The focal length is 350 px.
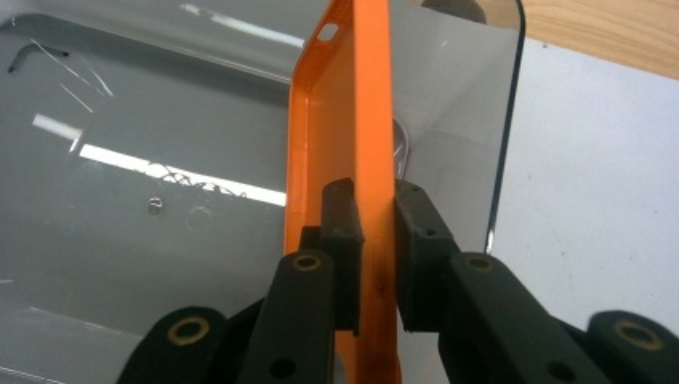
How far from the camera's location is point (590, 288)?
18.1 centimetres

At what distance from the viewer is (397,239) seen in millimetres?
85

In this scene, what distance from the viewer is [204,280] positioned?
6.36 inches

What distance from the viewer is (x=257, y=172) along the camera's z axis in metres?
0.18

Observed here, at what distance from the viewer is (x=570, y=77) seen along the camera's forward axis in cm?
20.9

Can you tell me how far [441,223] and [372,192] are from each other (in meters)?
0.02

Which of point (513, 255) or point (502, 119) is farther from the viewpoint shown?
point (513, 255)

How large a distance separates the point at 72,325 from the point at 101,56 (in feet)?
0.44

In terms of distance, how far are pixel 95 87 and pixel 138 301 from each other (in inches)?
4.37

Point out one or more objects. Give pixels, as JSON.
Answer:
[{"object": "orange phone case", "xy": [346, 120]}, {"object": "clear grey plastic bin", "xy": [160, 200]}]

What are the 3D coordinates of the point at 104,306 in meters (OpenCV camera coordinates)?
(-0.105, 0.052, 0.155)

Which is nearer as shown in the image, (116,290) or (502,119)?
(502,119)

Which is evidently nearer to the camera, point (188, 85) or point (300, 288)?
point (300, 288)

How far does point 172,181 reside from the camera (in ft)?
0.56

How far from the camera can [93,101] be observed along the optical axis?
176 mm

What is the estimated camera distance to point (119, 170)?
16.9cm

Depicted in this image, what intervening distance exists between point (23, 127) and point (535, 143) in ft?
0.88

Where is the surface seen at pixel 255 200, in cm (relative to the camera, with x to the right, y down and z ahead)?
(-4.1, 0.5, 17.3)
